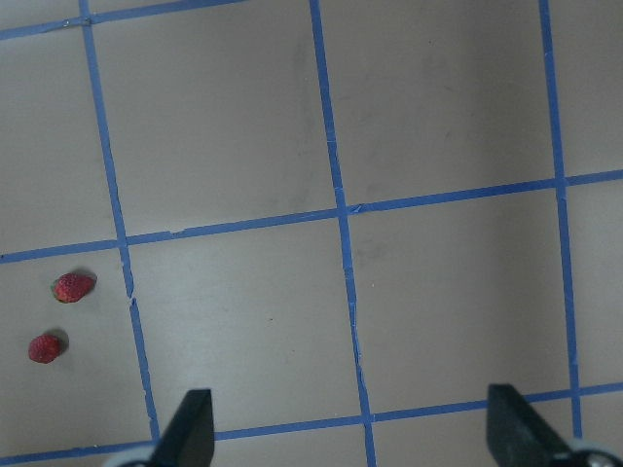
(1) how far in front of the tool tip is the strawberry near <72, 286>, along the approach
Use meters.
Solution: 0.314m
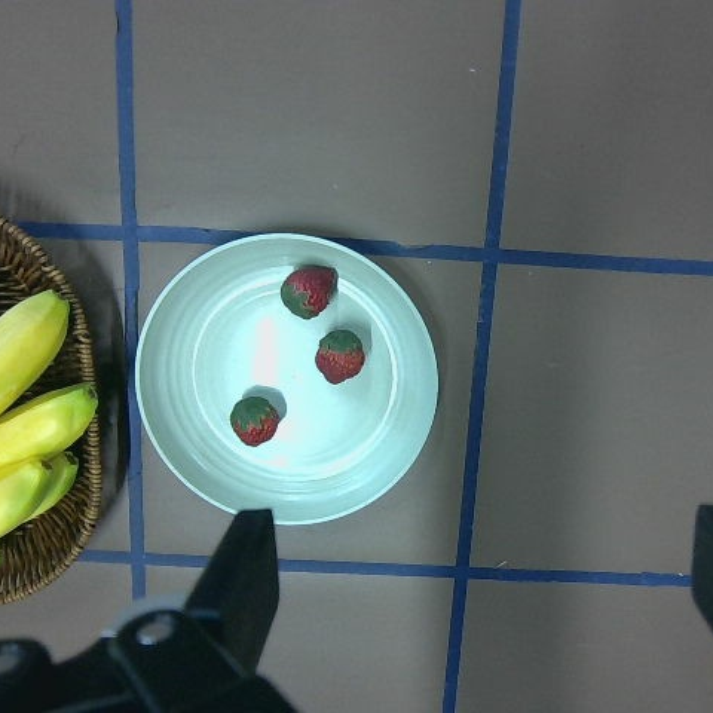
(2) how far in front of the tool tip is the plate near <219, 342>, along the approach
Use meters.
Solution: 0.307m
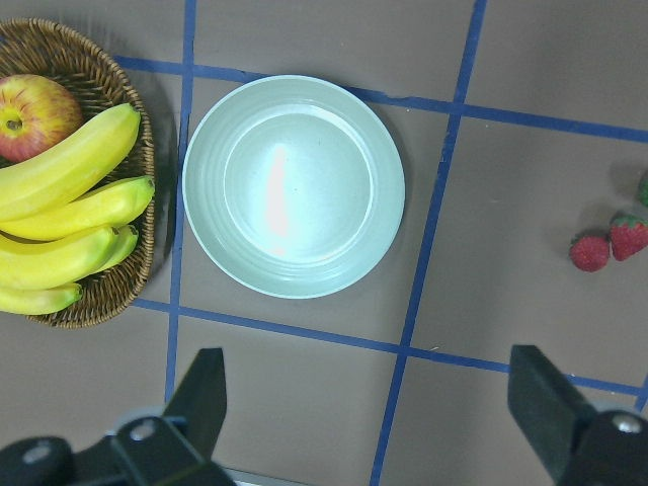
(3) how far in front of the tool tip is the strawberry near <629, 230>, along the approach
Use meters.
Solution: 0.248m
